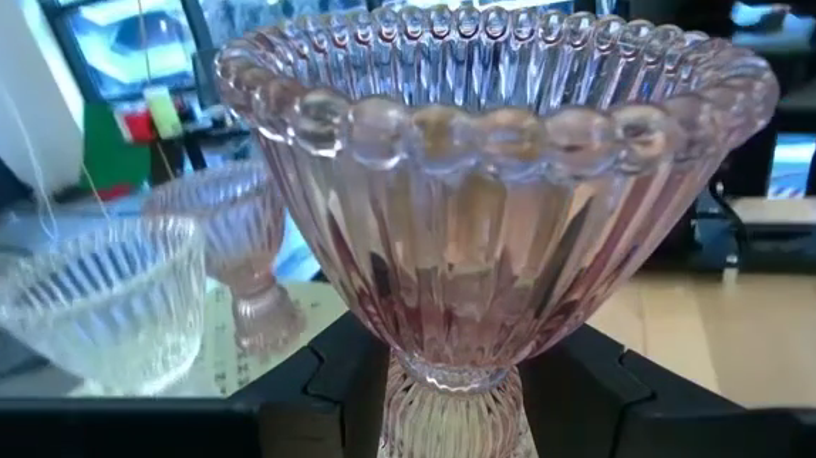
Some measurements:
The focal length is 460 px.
> Horizontally, relative to the mauve goblet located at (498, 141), is the pink fluted goblet holder located at (226, 195) left or right in the picture?
A. left
B. right
A. left
> Is the mauve goblet a place that the pink fluted goblet holder located at (226, 195) reaches by moving closer to the camera or farther from the camera?
A. closer
B. farther
A. closer
